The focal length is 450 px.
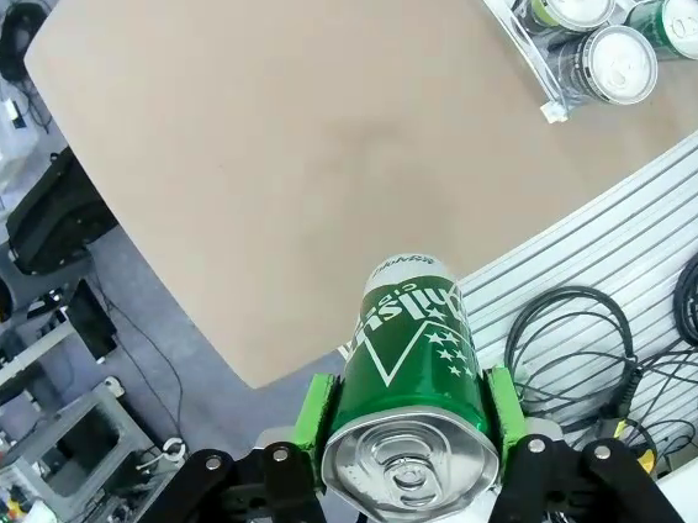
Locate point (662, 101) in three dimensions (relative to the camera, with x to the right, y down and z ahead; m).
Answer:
(0.321, -0.161, 0.355)

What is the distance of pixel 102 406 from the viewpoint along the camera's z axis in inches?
69.35

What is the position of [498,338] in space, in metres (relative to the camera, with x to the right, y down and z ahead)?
(0.223, 0.115, 0.634)

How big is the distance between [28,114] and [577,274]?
2.039 metres

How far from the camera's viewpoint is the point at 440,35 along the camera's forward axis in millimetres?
383

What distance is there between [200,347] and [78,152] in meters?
1.311

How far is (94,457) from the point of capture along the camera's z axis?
1.831 m

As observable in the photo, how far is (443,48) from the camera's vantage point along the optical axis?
1.271ft

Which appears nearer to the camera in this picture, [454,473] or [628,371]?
[454,473]

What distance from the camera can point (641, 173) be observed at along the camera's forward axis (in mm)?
509

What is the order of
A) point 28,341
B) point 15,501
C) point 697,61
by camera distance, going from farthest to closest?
1. point 28,341
2. point 15,501
3. point 697,61

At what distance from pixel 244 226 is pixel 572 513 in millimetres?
455

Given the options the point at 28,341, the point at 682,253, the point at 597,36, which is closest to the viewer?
the point at 597,36

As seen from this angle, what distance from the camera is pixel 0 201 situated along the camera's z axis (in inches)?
68.13

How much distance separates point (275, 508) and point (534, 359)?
0.629 m

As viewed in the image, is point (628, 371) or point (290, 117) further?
point (628, 371)

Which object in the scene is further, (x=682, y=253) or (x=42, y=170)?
(x=42, y=170)

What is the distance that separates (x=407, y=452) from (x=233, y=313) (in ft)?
1.522

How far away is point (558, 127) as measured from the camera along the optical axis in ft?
1.284

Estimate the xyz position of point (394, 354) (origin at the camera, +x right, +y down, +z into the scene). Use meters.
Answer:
(0.013, 0.028, 0.130)

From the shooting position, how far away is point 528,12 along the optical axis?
0.927 feet

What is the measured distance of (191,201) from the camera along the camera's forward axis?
0.500 m

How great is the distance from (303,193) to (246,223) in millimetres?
80
